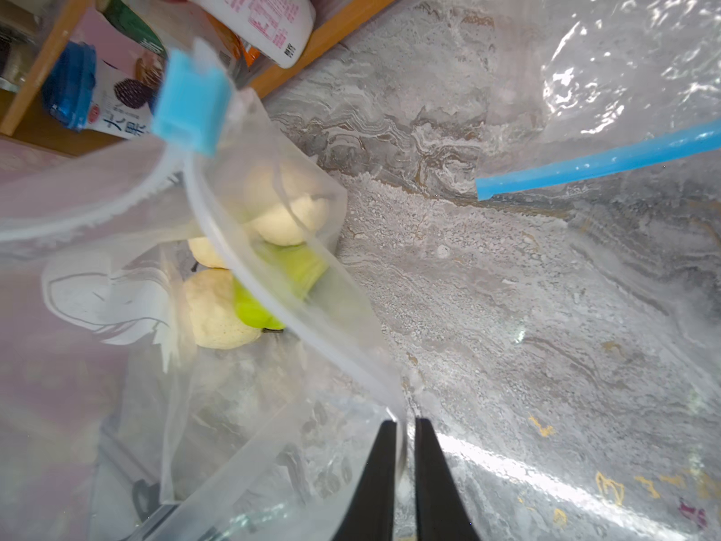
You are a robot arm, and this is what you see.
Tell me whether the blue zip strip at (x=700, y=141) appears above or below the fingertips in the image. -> above
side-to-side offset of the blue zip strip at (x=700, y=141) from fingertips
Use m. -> right by 0.159
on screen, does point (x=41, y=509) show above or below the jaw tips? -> below
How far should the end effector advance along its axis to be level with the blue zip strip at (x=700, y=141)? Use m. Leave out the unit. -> 0.111
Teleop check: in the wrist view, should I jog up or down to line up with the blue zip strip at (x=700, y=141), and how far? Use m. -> up by 0.071
